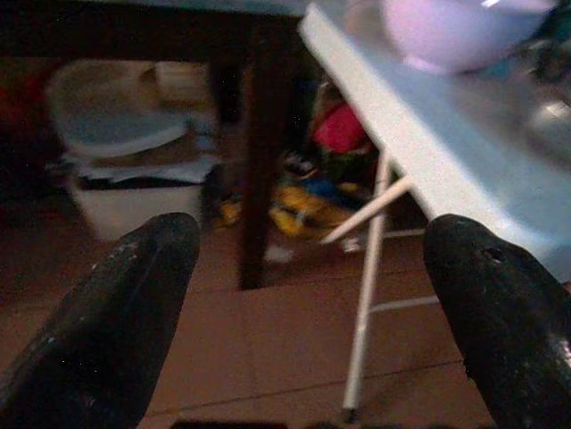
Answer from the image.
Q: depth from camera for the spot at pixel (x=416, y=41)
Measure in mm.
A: ~313mm
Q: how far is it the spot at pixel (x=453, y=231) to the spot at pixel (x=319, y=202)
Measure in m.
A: ~0.80m
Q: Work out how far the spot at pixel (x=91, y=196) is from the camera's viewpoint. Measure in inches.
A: ~34in
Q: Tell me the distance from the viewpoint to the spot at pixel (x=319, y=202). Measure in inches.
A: ~35in
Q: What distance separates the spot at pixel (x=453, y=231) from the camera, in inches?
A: ~4in
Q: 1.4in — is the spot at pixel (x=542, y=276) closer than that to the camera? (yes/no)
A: no
